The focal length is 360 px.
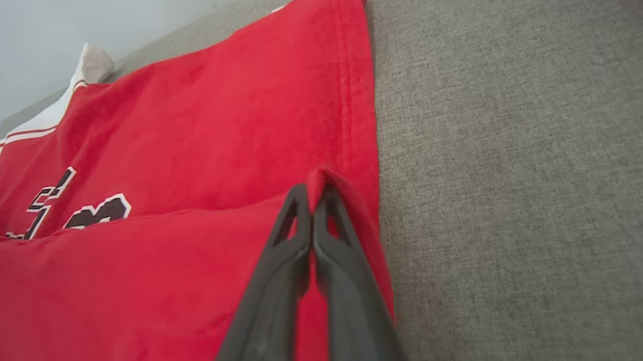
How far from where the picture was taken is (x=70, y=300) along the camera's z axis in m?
0.182

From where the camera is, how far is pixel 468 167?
0.136m

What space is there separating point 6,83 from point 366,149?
0.727m

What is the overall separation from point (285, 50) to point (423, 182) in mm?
111

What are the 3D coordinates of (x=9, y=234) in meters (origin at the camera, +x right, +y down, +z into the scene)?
(-0.234, 0.041, 0.256)

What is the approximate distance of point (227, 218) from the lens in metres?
0.151

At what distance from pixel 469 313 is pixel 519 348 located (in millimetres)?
17

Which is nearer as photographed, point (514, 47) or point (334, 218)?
point (334, 218)

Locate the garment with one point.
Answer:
[209, 107]

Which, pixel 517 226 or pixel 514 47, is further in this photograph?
pixel 514 47

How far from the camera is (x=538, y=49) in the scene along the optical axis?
0.476 ft

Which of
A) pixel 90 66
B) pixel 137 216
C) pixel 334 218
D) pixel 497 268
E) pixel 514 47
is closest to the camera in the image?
pixel 334 218

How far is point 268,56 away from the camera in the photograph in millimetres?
206

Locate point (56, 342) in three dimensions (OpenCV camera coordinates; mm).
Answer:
(-140, 86, 180)

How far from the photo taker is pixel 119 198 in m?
0.208

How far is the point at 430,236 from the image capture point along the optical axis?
0.430 feet

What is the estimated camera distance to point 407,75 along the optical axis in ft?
0.551

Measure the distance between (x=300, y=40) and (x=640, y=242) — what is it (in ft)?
0.556
